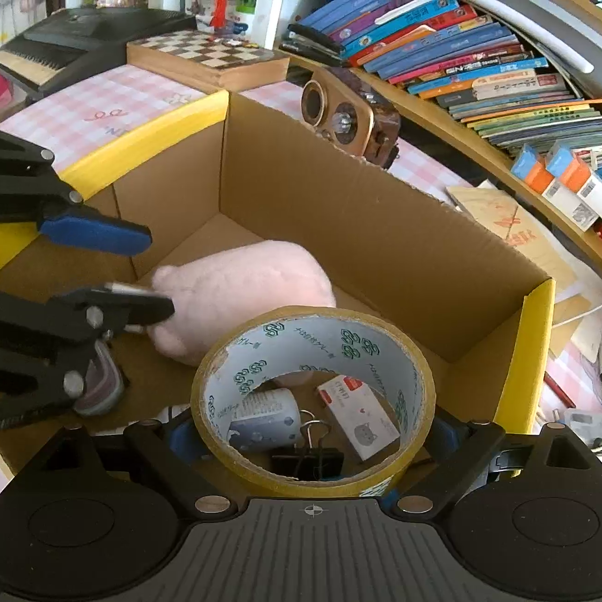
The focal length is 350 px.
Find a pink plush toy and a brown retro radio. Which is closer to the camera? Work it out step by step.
Pink plush toy: at (220, 291), depth ≈ 16.4 cm
Brown retro radio: at (346, 111), depth ≈ 30.0 cm
Compare the depths: 16.4 < 30.0
Answer: pink plush toy
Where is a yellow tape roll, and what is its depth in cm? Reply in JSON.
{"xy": [286, 339], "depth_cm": 13.7}
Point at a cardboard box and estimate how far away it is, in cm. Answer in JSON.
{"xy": [222, 172], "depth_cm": 24.1}
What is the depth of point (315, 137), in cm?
18.1
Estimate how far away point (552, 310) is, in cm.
14.5
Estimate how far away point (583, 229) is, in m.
0.37
